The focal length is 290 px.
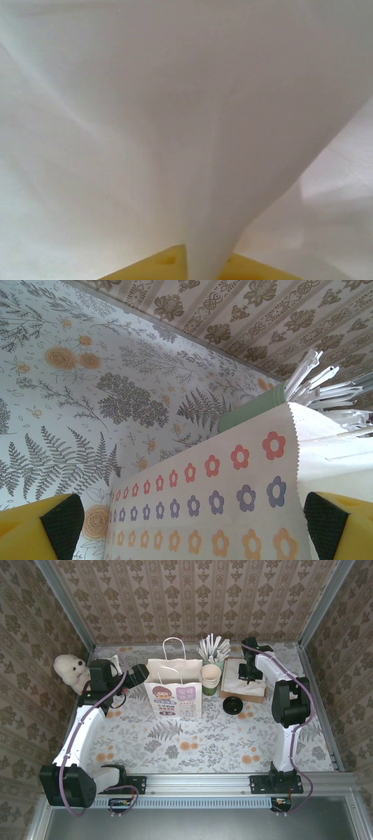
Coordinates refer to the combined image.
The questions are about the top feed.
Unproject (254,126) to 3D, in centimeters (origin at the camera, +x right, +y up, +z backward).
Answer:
(2.8, 0.6, -12.2)

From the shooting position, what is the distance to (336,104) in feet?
0.429

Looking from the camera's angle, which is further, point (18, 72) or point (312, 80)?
point (312, 80)

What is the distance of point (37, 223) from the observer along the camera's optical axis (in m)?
0.111

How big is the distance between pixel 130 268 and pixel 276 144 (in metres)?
0.081

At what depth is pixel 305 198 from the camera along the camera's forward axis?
0.132 meters

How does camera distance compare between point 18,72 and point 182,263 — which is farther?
point 18,72

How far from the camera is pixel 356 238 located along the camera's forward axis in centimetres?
14.2

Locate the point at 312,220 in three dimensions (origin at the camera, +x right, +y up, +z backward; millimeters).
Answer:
(60, -38, -135)

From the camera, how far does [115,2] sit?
103 millimetres

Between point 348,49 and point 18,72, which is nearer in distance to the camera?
point 18,72

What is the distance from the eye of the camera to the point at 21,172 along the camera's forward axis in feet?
0.352

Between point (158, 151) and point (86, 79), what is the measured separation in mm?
38

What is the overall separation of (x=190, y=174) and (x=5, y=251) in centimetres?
7.9

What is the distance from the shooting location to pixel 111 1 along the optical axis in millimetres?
102

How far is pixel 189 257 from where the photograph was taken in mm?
79

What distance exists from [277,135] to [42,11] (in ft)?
0.330
